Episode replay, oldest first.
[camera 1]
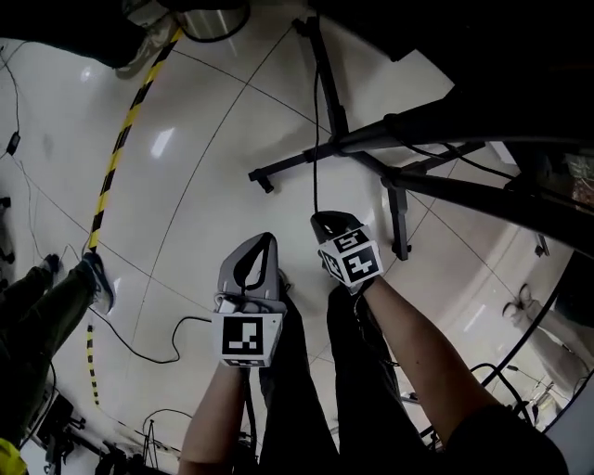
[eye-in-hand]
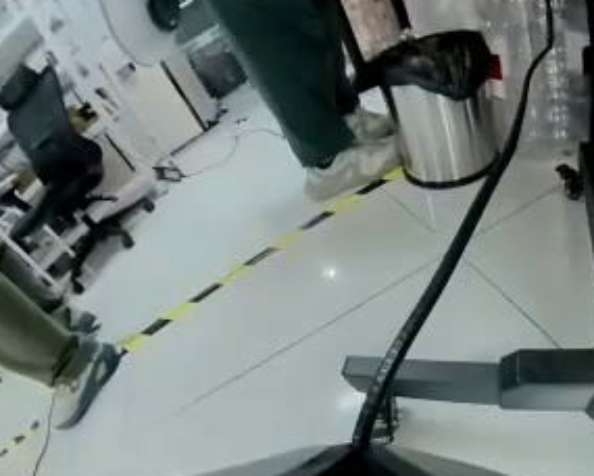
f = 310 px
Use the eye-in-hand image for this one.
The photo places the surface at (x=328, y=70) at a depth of 74.6 centimeters.
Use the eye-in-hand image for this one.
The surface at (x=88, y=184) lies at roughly 169.7 centimeters from the camera.
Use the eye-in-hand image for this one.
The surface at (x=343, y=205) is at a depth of 84.9 centimeters.
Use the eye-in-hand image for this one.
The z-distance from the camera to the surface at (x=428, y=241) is 58.3 centimeters.
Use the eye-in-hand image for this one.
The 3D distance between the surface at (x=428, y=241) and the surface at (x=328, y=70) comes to 48.3 centimeters.
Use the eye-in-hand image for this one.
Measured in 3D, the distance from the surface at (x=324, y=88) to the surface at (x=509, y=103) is 43.0 centimeters.
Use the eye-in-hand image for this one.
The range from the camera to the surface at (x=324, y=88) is 75.5 centimeters.
